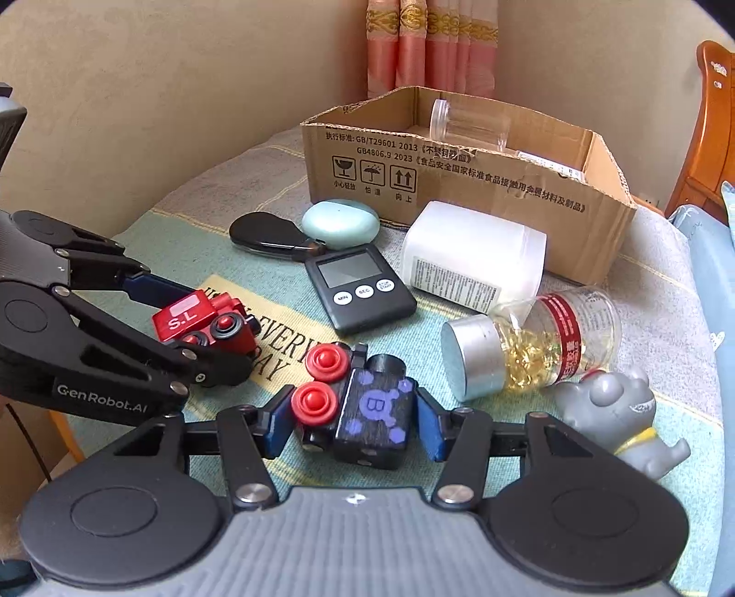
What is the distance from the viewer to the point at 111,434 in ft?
0.485

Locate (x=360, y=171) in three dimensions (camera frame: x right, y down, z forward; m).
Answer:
(0.004, -0.109, 0.244)

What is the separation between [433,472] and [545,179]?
18.1 centimetres

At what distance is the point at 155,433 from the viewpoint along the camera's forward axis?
0.252 ft

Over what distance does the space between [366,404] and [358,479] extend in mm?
44

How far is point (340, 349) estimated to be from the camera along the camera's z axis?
13.9 cm

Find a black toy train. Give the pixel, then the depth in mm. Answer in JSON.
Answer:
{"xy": [377, 413], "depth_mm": 122}

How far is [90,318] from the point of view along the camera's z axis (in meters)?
0.099

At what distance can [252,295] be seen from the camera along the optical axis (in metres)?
0.222

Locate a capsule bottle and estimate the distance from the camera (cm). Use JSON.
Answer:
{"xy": [528, 345], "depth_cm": 14.1}

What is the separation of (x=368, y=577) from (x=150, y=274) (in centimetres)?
19.3

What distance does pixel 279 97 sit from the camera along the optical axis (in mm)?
439

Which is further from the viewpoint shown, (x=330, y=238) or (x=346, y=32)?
(x=346, y=32)

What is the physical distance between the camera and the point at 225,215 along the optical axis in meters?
0.295

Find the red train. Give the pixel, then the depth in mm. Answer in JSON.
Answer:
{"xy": [193, 317], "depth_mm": 170}

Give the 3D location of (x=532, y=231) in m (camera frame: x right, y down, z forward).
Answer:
(0.114, -0.054, 0.195)

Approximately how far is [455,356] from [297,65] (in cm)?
52.5

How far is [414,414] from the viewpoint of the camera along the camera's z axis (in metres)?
0.128

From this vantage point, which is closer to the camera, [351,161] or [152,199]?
[351,161]

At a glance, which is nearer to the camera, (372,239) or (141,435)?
(141,435)
